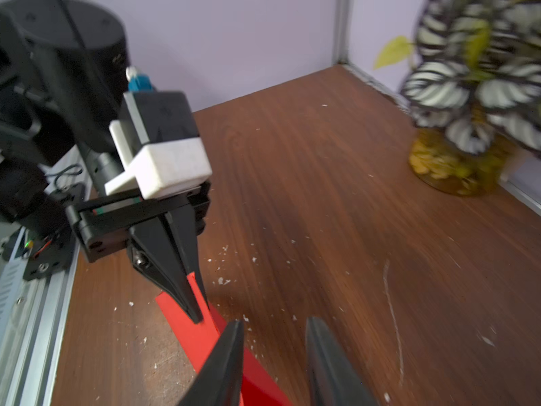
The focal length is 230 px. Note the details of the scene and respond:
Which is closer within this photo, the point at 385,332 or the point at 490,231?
the point at 385,332

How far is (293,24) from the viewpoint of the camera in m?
0.614

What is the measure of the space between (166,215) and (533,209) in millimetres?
504

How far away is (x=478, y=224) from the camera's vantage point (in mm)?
344

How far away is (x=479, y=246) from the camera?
1.065 ft

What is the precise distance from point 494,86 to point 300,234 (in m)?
0.267

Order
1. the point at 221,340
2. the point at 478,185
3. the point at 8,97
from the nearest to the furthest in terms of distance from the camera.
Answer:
the point at 221,340, the point at 8,97, the point at 478,185

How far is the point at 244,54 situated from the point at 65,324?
66.1 centimetres

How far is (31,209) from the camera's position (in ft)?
1.239

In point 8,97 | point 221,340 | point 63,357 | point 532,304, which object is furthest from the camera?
point 63,357

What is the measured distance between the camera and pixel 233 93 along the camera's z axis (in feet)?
2.202

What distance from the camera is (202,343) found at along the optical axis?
0.168 metres

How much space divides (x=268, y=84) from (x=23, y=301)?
0.712m

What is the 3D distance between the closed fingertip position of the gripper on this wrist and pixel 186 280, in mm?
98

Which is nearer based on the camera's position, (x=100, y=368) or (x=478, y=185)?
(x=100, y=368)

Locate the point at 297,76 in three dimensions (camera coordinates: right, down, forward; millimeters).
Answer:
(82, -363, 707)

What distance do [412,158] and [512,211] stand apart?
156 millimetres

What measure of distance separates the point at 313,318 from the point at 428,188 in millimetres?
409

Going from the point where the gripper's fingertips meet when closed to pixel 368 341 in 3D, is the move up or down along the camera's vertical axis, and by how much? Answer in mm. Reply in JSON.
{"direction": "down", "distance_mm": 104}

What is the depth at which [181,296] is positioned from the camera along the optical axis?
168 millimetres

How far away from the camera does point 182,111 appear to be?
0.410ft

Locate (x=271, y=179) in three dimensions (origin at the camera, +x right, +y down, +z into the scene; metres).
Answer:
(0.003, -0.044, 0.457)

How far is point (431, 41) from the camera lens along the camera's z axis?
229 mm

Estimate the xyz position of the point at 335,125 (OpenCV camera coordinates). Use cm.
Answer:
(15.2, -17.0, 53.8)

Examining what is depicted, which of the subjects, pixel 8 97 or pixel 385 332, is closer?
pixel 8 97

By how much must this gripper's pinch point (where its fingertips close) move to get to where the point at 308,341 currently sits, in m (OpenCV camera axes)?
(0.014, -0.007, -0.018)

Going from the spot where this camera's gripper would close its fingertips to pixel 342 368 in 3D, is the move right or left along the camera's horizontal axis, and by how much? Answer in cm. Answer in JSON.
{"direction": "right", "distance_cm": 2.0}
